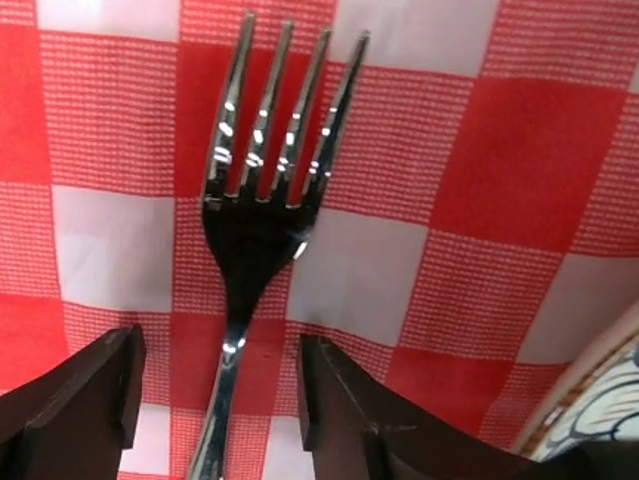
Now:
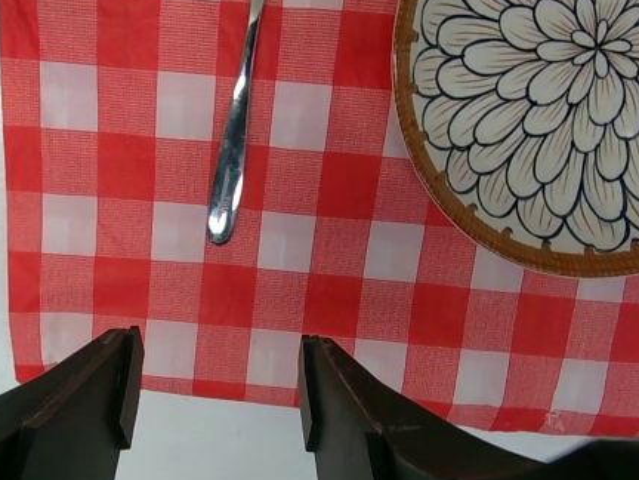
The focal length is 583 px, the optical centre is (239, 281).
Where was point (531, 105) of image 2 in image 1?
out of view
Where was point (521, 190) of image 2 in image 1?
out of view
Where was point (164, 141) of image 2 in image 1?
hidden
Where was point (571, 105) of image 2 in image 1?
out of view
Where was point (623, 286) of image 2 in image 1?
out of view
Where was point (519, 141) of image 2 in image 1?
out of view
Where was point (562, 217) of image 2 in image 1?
out of view
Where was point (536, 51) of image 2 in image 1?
out of view
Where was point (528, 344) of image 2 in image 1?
out of view
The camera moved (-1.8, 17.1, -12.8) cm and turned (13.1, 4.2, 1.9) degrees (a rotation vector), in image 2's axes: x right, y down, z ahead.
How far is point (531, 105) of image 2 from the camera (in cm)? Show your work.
Same point in image 1: out of view, so can't triangulate
Estimated depth ≈ 27.8 cm
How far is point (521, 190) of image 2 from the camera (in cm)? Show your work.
Same point in image 1: out of view, so can't triangulate
Estimated depth ≈ 28.6 cm
